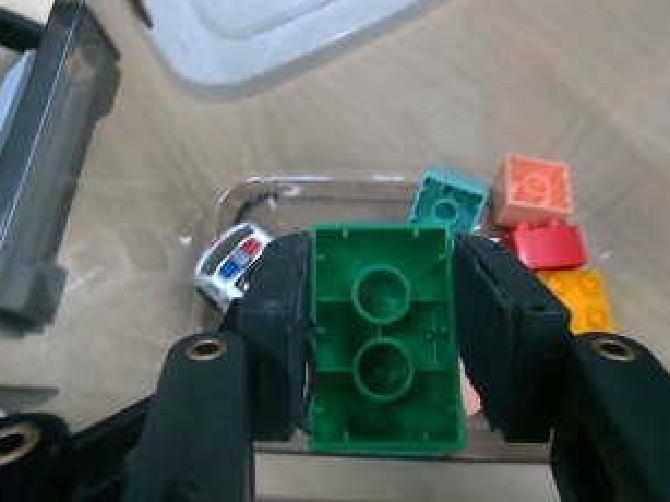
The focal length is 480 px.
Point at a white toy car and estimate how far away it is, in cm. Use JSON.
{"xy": [234, 249], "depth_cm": 20.2}
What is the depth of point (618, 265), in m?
0.25
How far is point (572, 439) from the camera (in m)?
0.07
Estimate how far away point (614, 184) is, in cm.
26.9
